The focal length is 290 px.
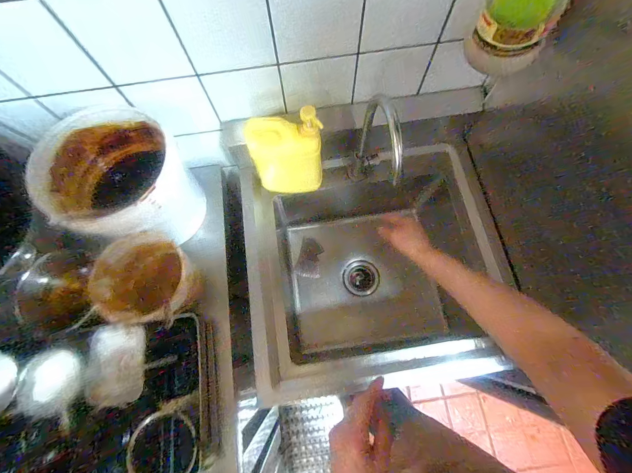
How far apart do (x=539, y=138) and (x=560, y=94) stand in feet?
0.287

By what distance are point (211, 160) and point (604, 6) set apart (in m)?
0.802

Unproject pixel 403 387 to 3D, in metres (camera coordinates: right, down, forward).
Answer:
(0.397, 0.686, 1.299)

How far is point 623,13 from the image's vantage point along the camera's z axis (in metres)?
0.415

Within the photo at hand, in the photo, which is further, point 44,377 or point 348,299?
point 348,299

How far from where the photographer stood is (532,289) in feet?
2.064

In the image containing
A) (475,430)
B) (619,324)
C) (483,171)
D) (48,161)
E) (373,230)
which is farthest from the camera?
(475,430)

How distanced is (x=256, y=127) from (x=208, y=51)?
146 mm

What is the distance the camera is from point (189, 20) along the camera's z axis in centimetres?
45.2

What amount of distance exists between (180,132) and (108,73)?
159 mm

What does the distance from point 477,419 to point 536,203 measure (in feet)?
3.659

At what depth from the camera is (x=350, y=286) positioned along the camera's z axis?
91.9 cm

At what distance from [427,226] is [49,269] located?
3.061 feet

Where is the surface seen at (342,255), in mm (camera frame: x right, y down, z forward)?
(86, 62, 923)

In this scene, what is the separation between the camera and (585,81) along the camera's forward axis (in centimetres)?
49.4

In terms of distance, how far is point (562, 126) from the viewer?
1.808ft

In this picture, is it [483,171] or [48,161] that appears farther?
[483,171]

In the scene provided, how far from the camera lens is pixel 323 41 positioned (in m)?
0.519

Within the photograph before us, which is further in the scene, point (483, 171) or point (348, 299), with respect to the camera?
point (348, 299)

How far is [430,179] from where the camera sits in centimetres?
79.5

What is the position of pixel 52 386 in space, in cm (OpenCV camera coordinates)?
(-52.1, 29.5, 56.3)

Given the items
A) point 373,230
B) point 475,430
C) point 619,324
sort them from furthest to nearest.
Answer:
point 475,430, point 373,230, point 619,324

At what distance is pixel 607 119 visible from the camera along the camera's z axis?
478mm
